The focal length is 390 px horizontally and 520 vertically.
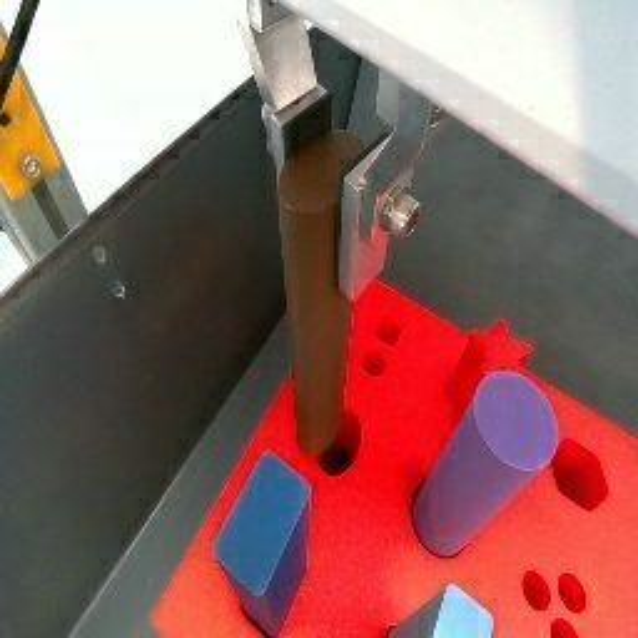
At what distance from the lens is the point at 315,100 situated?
13.2cm

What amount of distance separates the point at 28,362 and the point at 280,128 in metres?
0.158

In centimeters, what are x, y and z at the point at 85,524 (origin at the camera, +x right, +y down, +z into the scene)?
(-13.9, 9.5, 23.6)

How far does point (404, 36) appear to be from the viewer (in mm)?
74

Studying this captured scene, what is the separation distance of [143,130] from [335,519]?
14.81 inches

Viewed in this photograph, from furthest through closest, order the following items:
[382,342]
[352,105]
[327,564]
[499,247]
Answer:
[352,105]
[499,247]
[382,342]
[327,564]

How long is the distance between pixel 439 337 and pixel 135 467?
0.226m

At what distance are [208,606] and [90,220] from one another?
0.166 meters

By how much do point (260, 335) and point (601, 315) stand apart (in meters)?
0.273

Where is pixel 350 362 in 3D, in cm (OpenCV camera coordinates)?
(2.8, 2.4, 28.1)

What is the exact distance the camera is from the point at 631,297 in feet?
0.952

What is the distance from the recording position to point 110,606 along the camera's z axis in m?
0.249

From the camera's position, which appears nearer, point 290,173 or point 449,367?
point 290,173

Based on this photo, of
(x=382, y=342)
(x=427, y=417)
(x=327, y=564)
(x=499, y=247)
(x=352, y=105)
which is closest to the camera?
(x=327, y=564)

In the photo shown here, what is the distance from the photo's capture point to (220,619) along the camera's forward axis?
20.4 centimetres

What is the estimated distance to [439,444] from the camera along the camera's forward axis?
0.253 m

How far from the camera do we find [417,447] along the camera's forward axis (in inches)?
9.95

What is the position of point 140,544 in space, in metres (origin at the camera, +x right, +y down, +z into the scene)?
(-0.118, 0.117, 0.267)

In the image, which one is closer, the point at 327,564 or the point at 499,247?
the point at 327,564

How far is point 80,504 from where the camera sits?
0.759 feet

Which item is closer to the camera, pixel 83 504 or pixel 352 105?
pixel 83 504

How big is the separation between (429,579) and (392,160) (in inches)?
7.23

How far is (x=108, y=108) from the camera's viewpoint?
40.6cm
